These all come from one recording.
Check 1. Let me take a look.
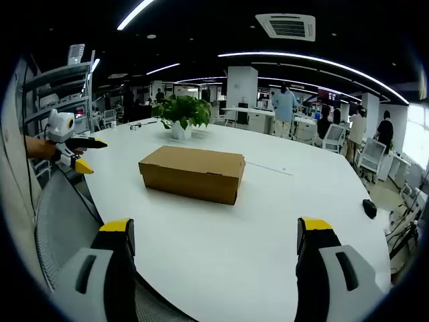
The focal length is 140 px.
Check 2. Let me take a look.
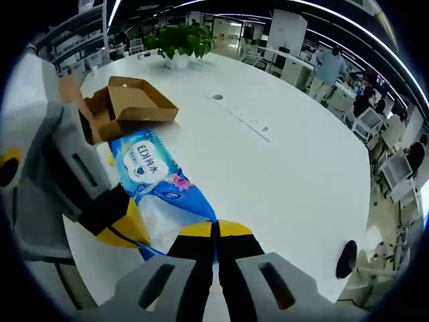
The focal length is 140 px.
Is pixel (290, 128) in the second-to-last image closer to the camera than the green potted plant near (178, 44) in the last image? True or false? false
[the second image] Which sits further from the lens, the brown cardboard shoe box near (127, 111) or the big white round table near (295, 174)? the big white round table
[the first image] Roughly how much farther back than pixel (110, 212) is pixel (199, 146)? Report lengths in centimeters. 49.0 centimetres
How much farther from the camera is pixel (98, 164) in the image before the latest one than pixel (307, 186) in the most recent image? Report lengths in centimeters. 25.5 centimetres
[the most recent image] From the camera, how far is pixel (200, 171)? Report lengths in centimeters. 28.7 centimetres
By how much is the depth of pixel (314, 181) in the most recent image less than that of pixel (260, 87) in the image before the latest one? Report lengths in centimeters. 551.4 centimetres
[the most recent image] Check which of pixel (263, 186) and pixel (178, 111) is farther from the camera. pixel (178, 111)
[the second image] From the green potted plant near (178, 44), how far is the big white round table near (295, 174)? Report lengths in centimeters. 75.7 centimetres
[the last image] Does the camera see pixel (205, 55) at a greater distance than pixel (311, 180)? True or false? true
